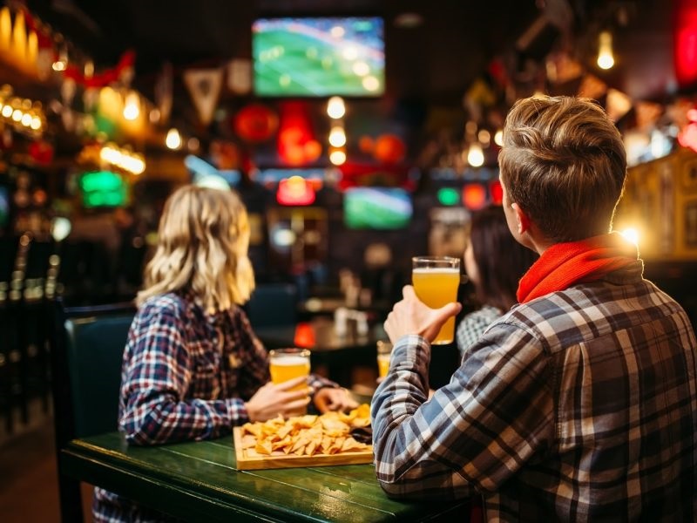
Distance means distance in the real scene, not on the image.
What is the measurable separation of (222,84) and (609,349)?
22.4 feet

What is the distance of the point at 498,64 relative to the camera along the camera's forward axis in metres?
6.95

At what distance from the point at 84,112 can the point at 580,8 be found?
5.01m

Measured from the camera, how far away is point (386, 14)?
6082 millimetres

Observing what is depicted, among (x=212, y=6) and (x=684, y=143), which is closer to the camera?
(x=684, y=143)

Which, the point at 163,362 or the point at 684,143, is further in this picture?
the point at 684,143

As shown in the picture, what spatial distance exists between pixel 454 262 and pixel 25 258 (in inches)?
192

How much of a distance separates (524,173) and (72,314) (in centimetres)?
155

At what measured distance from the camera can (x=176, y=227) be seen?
207 centimetres

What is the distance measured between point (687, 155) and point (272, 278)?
3.78m

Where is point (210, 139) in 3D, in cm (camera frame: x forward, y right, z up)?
(1126, -230, 203)

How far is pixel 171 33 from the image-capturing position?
629cm

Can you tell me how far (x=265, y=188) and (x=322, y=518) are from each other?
17148mm

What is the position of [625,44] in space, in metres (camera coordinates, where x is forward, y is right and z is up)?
(5.75, 2.35, 1.85)

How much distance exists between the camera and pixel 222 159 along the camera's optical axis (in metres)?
12.4

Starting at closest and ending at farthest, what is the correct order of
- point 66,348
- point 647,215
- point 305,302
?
point 66,348 → point 647,215 → point 305,302

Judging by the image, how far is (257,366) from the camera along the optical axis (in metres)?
2.32

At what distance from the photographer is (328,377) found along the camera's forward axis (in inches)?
186

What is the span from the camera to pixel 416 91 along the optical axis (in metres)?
8.96

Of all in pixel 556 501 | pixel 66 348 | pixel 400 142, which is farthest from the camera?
pixel 400 142

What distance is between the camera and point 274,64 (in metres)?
5.63

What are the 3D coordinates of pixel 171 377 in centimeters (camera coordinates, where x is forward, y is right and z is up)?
(177, -47, -31)

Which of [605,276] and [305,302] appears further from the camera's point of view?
[305,302]
